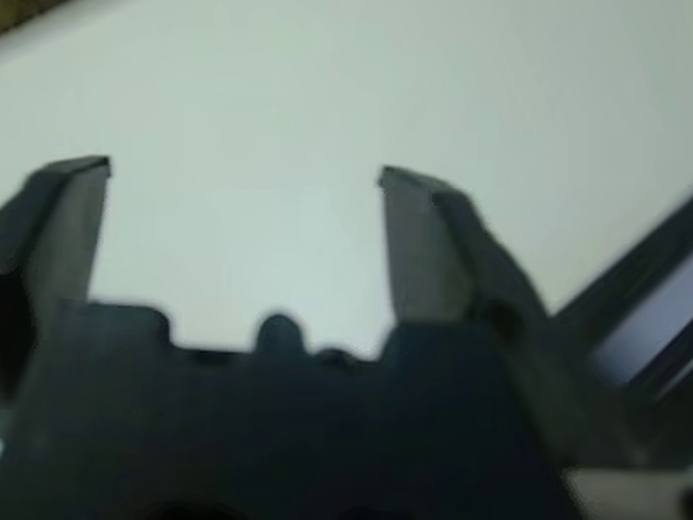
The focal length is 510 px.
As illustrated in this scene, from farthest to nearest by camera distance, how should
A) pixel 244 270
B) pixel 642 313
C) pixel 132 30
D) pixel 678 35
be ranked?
pixel 132 30 → pixel 678 35 → pixel 244 270 → pixel 642 313

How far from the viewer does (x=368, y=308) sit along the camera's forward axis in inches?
9.33

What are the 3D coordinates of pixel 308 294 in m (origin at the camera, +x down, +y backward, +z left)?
(0.016, -0.243, 0.018)

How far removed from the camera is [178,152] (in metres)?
0.320

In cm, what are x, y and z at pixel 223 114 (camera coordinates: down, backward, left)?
(-10.1, -33.9, 8.4)

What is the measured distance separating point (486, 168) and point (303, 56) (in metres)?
0.171

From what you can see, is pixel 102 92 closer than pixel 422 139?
No

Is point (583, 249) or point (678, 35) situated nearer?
point (583, 249)

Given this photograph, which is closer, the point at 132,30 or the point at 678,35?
the point at 678,35

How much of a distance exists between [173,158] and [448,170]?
0.553ft

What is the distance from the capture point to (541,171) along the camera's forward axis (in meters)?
0.278

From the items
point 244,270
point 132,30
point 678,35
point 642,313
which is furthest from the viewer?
point 132,30

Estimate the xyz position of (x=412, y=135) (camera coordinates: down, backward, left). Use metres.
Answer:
(-0.073, -0.305, -0.038)

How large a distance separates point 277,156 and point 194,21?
225mm

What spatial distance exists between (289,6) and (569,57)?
0.225m

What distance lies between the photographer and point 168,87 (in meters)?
0.372

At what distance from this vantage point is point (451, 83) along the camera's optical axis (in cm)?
33.1

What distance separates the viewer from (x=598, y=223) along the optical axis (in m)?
0.256

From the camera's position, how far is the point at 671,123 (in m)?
0.291

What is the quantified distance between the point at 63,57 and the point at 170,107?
0.598 feet

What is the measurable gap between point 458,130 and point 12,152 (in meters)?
0.317

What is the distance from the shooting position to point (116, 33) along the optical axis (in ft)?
1.478

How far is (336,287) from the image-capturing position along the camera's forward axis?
9.65 inches
